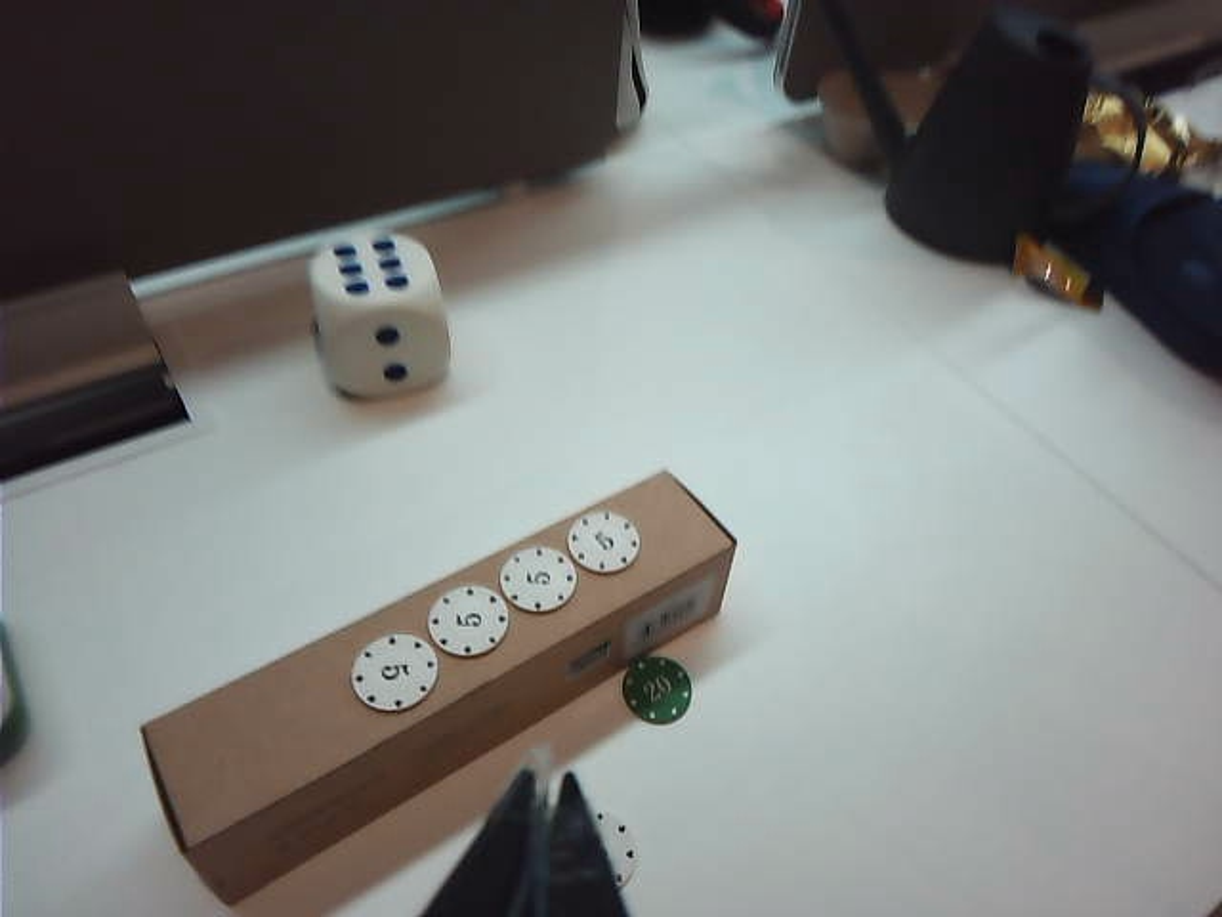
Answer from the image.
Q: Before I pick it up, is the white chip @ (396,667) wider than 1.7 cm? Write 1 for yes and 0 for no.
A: 1
